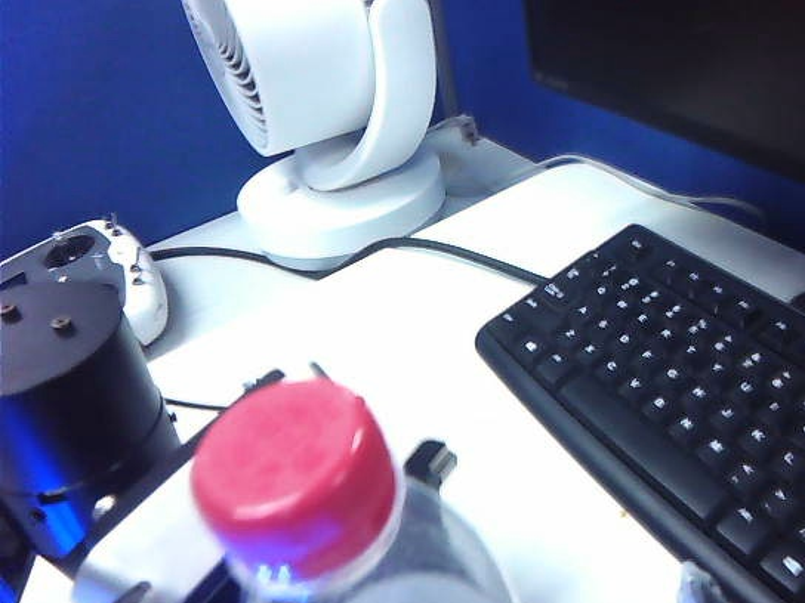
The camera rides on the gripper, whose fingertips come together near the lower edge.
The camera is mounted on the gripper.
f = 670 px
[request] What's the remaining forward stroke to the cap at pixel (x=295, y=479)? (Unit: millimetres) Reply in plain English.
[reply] The along-axis distance from the fingertips to the cap at pixel (x=295, y=479) works out to 12mm.
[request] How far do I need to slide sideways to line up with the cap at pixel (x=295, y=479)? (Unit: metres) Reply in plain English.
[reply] The lateral offset of the cap at pixel (x=295, y=479) from the gripper fingertips is 0.019m to the left.
